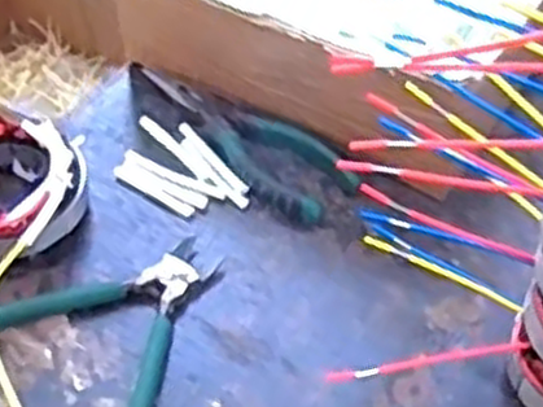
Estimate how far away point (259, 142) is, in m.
0.584
